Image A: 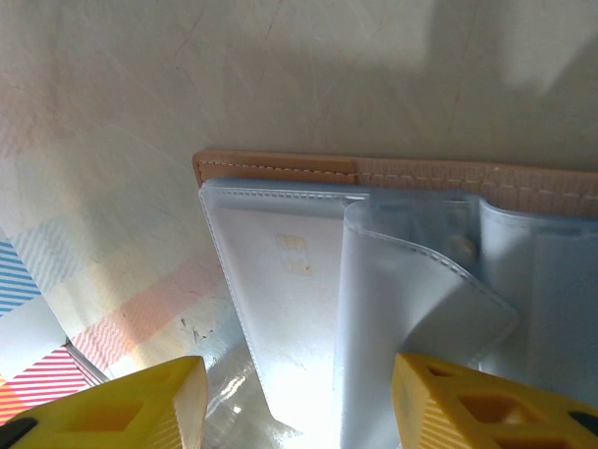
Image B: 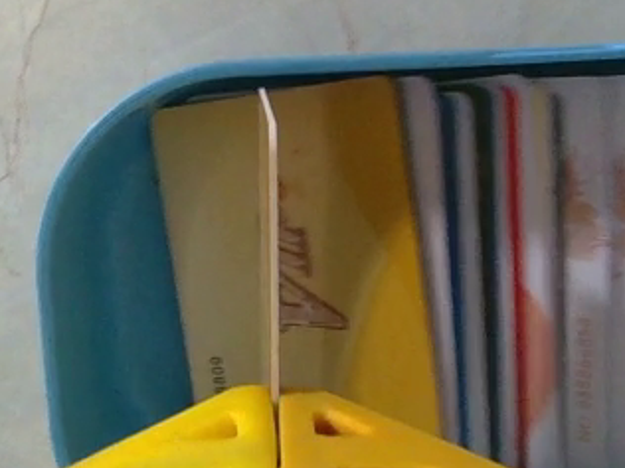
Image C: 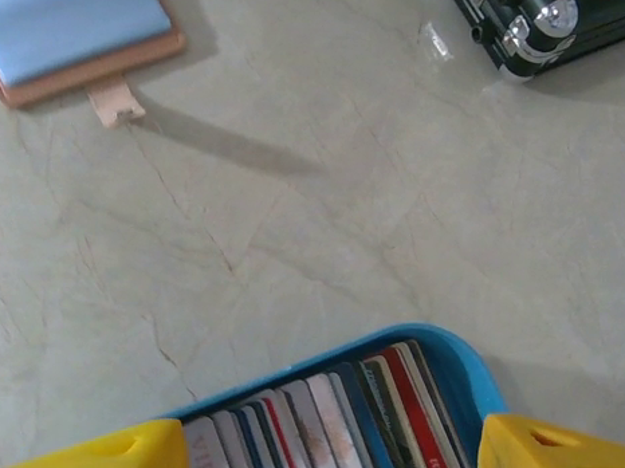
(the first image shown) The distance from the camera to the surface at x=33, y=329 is 494 mm.
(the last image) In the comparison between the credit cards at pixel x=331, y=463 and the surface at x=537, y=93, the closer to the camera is the credit cards at pixel x=331, y=463.
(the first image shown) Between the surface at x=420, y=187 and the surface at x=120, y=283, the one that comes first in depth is the surface at x=420, y=187.
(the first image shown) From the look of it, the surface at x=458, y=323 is 78 mm from the camera.
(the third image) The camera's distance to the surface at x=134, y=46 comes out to 307 mm.
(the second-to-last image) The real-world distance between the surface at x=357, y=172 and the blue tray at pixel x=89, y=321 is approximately 62 mm.
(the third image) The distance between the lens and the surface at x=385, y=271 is 286 mm.
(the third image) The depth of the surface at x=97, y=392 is 247 mm.
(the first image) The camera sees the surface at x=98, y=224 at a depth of 204 mm.
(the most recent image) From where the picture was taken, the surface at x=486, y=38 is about 325 mm away.
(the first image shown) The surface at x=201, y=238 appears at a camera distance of 143 mm.
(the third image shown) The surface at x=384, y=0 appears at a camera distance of 348 mm.
